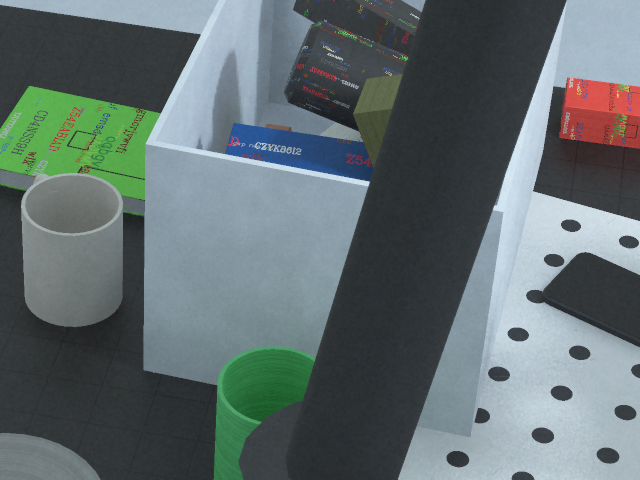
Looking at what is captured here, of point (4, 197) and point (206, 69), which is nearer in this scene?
point (206, 69)

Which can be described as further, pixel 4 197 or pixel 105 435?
pixel 4 197

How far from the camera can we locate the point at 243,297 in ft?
5.128

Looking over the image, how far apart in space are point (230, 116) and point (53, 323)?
0.770 ft

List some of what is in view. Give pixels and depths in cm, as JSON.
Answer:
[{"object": "mug", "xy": [72, 262], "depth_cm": 162.6}]

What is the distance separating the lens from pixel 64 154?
71.34 inches

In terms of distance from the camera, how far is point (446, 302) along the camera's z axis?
46.26 inches

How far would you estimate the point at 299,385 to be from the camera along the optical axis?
151.2 cm

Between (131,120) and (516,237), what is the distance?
37.4 cm

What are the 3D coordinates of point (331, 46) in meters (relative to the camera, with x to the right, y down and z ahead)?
(0.009, -0.149, 1.611)

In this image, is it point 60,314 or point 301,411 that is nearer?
point 301,411

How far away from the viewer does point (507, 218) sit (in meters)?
1.523

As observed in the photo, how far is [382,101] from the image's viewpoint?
5.078 feet

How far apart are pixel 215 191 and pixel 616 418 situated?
1.214 ft

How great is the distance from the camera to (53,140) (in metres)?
1.827

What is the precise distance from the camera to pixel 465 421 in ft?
5.211

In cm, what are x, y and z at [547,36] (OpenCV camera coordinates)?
(11.7, -10.5, 108.0)

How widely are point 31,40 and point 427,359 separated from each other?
2.897ft
